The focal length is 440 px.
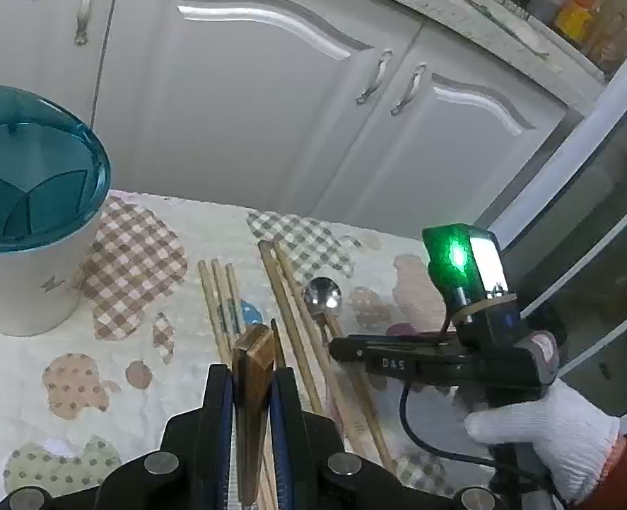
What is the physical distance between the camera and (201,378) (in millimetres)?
303

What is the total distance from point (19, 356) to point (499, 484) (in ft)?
1.143

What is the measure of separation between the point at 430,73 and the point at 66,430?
0.717 meters

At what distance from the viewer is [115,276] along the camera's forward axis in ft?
1.060

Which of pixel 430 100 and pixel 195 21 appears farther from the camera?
pixel 430 100

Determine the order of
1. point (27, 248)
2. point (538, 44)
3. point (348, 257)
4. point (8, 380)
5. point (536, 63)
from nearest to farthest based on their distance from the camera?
point (27, 248), point (8, 380), point (348, 257), point (536, 63), point (538, 44)

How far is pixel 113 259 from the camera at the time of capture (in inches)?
13.05

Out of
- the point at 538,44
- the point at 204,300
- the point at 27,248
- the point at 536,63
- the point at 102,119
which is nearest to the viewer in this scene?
the point at 27,248

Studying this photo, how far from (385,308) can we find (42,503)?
401 millimetres

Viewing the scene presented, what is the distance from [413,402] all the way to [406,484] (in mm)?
80

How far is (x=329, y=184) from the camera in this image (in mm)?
847

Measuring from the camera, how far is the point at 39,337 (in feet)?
0.856

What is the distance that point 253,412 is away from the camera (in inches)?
4.51

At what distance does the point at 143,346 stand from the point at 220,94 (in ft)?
1.502

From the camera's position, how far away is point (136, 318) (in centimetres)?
30.9

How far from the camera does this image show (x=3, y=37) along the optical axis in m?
0.436

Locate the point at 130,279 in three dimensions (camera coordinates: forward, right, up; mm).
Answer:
(327, -146, -19)

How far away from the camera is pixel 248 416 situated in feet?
0.376

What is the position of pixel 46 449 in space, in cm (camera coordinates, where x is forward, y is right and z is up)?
(21.6, -16.5, -12.3)

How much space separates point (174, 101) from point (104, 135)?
0.130 meters

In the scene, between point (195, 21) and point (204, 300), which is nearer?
point (204, 300)

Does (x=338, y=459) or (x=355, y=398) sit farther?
(x=355, y=398)

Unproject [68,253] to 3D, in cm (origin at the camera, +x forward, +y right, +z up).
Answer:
(21.3, -13.4, 0.2)
